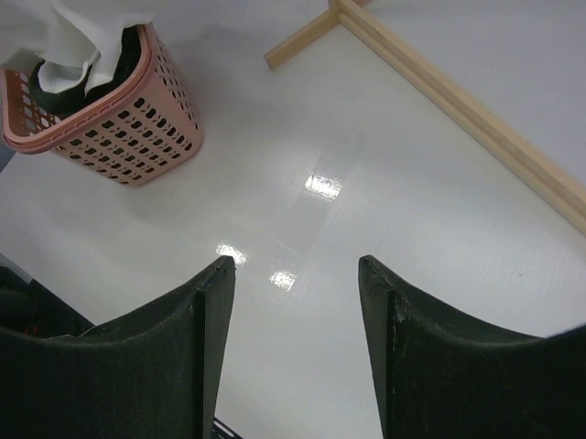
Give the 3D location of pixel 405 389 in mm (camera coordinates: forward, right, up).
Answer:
(86, 26, -40)

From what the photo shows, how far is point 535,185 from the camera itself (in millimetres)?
400

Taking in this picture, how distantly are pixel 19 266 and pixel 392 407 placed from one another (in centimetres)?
66.0

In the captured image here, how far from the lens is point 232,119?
0.551 metres

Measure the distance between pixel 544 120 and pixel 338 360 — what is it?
37.9 centimetres

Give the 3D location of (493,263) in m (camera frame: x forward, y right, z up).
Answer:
(0.394, 0.215, -0.044)

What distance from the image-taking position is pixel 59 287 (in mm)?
530

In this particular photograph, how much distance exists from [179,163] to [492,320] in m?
0.460

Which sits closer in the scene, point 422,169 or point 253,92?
point 422,169

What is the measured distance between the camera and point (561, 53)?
45.5 cm

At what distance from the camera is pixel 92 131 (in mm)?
410

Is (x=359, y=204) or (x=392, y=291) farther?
(x=359, y=204)

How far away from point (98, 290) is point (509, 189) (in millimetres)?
558

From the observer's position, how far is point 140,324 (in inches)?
3.09

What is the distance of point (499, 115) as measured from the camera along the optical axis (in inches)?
17.63

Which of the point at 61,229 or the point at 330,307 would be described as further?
the point at 61,229

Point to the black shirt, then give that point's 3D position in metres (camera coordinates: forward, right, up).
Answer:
(124, 55), at (0.399, -0.197, 0.190)

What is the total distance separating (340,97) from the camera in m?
0.515
